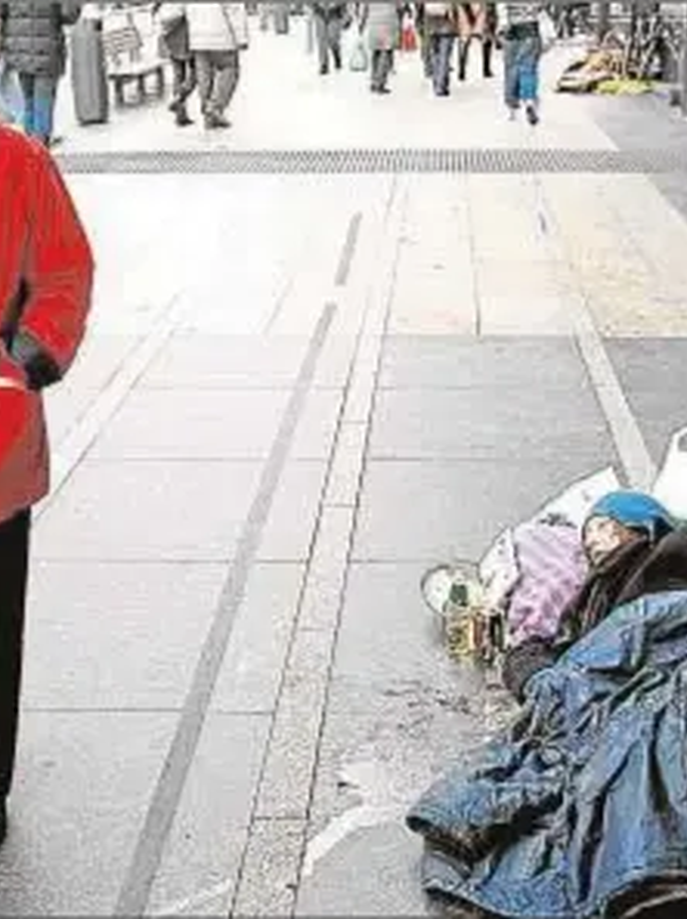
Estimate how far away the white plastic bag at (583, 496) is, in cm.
443.0
